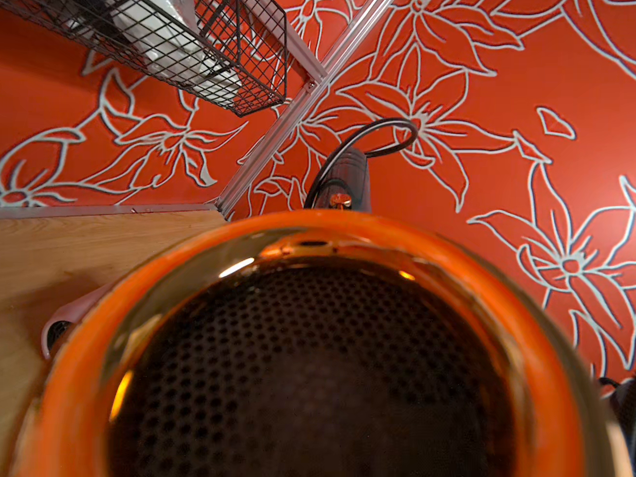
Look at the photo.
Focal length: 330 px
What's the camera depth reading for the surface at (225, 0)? 38.6 cm
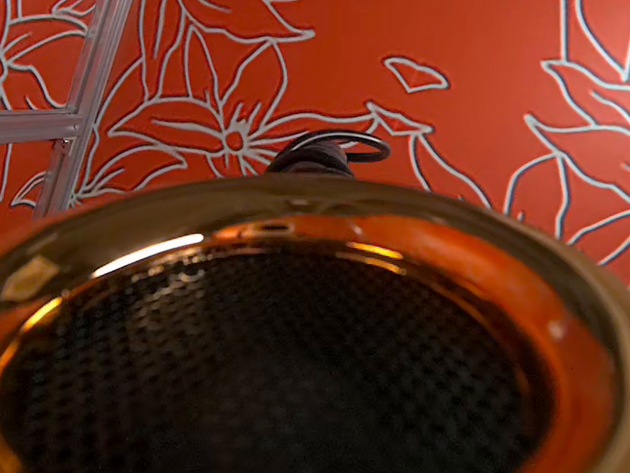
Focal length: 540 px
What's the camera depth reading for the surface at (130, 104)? 77.7 cm
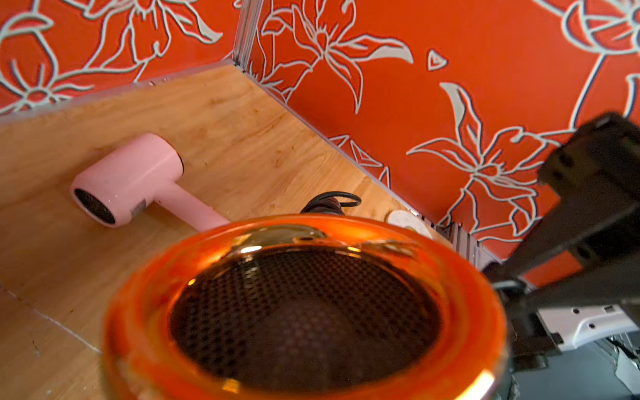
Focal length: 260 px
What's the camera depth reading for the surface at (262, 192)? 47.1 cm
